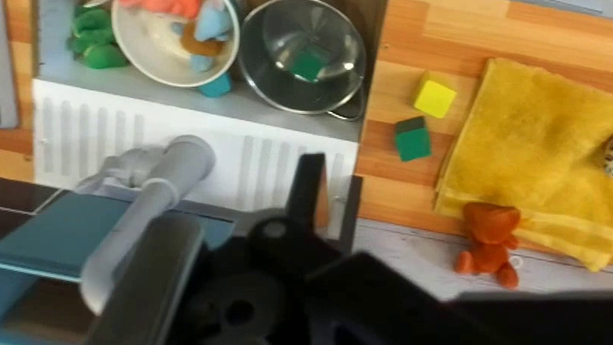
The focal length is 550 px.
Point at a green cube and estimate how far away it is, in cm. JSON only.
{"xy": [412, 140], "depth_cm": 52.6}
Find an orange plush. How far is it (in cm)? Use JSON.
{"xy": [492, 225], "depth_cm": 52.0}
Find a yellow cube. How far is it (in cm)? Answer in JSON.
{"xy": [436, 98], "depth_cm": 50.3}
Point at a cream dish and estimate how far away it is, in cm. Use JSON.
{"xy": [149, 43], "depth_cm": 59.2}
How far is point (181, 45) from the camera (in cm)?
59.5
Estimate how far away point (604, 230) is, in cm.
53.8
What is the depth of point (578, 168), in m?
0.527
